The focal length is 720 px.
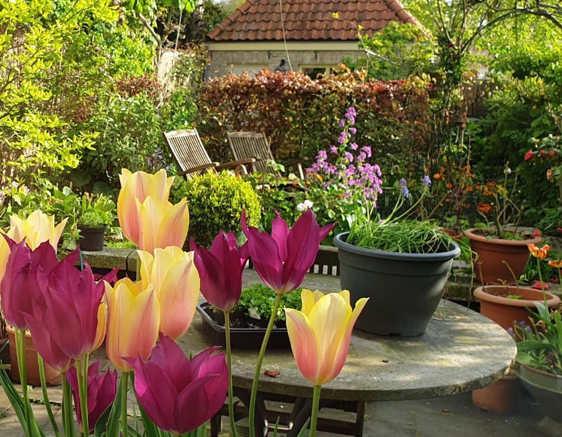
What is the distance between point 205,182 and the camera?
5.33 m

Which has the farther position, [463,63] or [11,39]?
[463,63]

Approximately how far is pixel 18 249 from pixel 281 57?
1426 cm

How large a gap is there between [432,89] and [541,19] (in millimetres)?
3501

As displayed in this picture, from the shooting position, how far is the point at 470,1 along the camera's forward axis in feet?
22.4

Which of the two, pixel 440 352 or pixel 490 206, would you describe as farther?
pixel 490 206

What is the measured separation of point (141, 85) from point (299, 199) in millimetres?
4412

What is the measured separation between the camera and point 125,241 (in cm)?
550

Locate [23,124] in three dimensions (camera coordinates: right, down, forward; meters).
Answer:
(-1.68, -0.61, 4.69)

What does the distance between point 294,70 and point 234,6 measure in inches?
800

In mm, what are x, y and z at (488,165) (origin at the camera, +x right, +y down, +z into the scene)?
(2301, -592, 8050)

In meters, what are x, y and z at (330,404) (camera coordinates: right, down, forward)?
(0.18, 0.68, 2.65)

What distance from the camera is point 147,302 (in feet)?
2.26

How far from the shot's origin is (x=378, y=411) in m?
3.63

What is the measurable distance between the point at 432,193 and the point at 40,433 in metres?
5.93

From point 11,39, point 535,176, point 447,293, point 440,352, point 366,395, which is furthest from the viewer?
point 535,176

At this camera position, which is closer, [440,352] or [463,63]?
[440,352]

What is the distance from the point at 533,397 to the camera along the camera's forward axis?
3.54m

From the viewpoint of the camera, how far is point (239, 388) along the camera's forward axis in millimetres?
2351

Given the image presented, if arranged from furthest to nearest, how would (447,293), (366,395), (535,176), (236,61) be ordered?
(236,61)
(535,176)
(447,293)
(366,395)

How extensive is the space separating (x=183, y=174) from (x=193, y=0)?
4316 mm

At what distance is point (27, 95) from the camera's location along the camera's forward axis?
4821 millimetres

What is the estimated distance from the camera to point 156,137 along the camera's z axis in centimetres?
712
